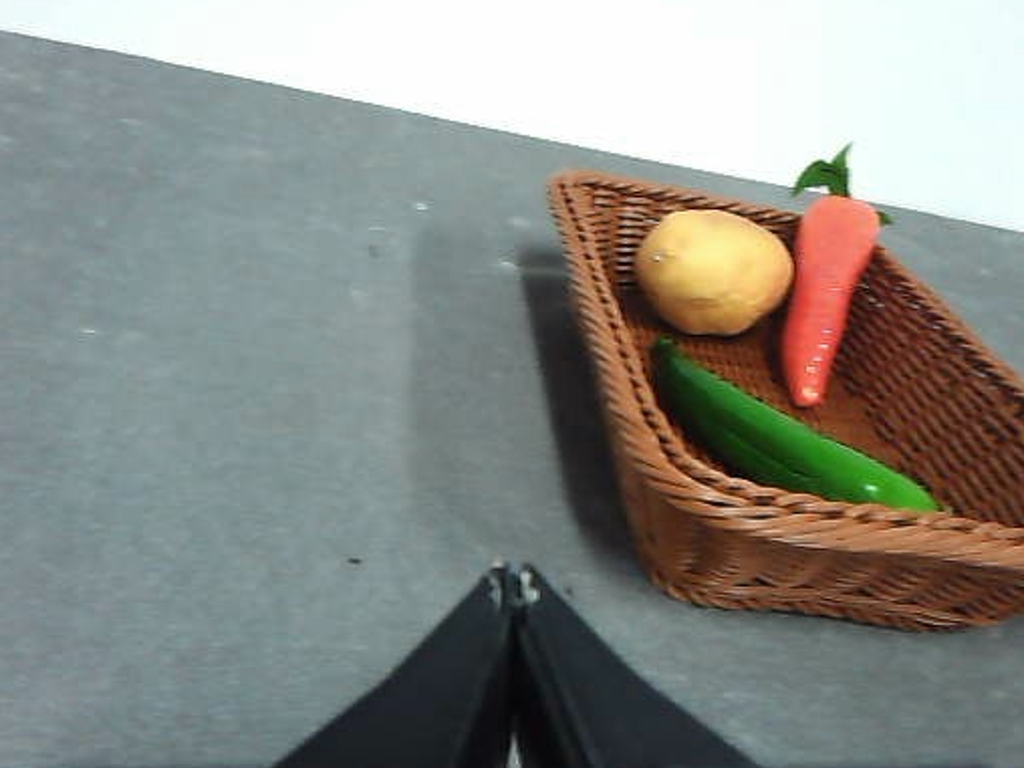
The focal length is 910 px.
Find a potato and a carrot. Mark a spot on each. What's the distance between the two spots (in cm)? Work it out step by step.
Potato: at (714, 269), depth ≈ 44.3 cm
Carrot: at (825, 289), depth ≈ 46.5 cm
Offset in the image plane ≈ 6.1 cm
Depth offset = 46.5 − 44.3 = 2.2 cm
Straight-line distance = √(offset in the image plane² + depth offset²) = √(6.1² + 2.2²) = 6.5 cm
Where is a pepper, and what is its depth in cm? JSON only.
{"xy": [791, 446], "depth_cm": 35.1}
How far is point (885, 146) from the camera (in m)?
0.81
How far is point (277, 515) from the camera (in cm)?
31.1
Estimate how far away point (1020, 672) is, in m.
0.33
